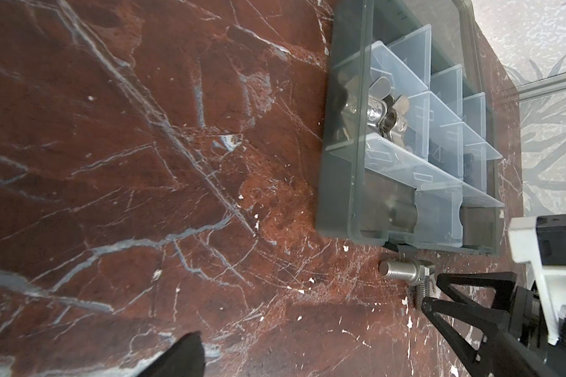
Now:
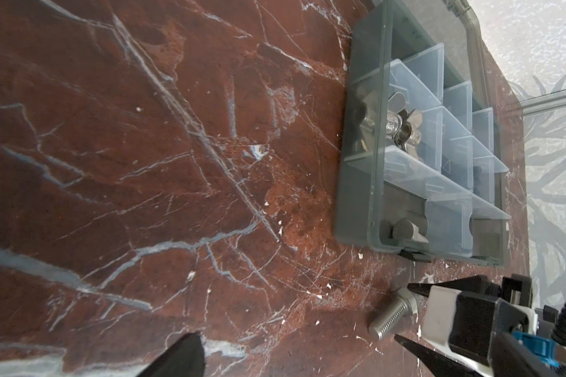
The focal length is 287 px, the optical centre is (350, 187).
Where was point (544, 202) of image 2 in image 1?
[540, 189]
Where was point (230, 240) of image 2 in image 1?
[200, 236]
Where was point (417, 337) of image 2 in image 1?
[408, 328]
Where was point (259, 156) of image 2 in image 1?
[231, 147]
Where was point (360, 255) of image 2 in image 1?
[345, 248]
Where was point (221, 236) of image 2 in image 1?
[190, 232]
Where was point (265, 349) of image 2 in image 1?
[242, 347]
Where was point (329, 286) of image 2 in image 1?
[312, 280]
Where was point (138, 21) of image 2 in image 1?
[87, 1]
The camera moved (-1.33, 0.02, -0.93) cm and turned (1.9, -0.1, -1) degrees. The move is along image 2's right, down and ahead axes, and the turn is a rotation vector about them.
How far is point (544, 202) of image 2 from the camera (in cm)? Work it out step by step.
Match in image 1: (540, 189)
Lens distortion: small
With the camera's turn undone = (540, 189) rotated by (-1.9, 0.1, 1) degrees = (541, 202)
Parallax in x = 541 − 544 = -3 px, too small to triangulate
Depth ≈ 74.4 cm
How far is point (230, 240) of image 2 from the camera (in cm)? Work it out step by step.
Match in image 1: (200, 236)
Lens distortion: small
With the camera's turn undone = (200, 236) rotated by (-1.9, 0.1, 1) degrees = (199, 243)
Parallax in x = 199 − 230 = -31 px
Pixels from centre = 199 − 350 = -151 px
Depth = (focal length × move right − pixels from centre × move ahead) ÷ parallax = (287 × (-1.33) − (-151) × (-0.93)) ÷ (-31) = (-381.71 − 140.43) ÷ (-31) = -522.14 ÷ (-31) = 16.8 cm
